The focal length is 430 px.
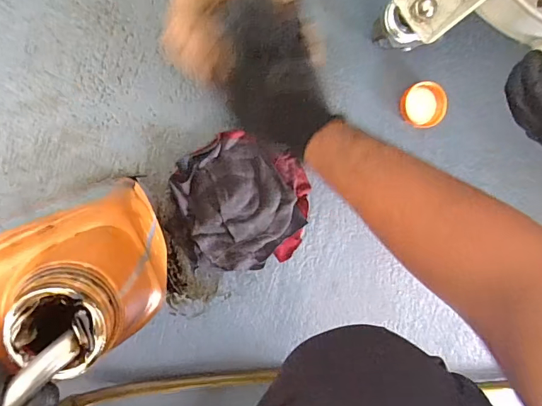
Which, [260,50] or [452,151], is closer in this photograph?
[260,50]

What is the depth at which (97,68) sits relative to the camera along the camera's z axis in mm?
450

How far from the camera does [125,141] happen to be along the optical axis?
0.462m

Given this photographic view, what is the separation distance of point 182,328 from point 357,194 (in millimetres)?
269

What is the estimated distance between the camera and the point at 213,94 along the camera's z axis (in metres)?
0.477

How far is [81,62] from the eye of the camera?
0.447 metres

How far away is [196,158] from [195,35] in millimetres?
132

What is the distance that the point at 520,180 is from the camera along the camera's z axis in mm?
594

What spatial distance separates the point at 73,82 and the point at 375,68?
1.147 feet

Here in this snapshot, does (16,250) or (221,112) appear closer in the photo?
(16,250)

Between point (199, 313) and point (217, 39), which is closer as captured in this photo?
point (217, 39)

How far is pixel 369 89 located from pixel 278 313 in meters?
0.297

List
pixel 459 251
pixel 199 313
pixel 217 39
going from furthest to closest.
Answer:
pixel 199 313, pixel 217 39, pixel 459 251

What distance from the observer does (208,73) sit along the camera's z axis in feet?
1.540

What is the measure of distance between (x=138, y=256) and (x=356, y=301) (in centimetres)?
35.8

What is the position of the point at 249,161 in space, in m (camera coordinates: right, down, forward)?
(-0.026, -0.048, 0.492)

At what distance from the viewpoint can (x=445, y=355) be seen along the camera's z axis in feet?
1.930

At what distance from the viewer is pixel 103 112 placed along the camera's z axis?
45.4cm

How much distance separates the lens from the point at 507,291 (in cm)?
28.3

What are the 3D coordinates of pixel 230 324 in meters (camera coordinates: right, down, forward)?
(-0.050, 0.149, 0.519)

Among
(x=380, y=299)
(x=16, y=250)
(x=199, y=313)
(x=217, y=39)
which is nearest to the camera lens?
(x=16, y=250)

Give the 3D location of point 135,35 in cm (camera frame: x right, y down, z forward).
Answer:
(-14.7, -18.2, 45.6)

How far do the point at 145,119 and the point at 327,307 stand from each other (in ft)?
1.041
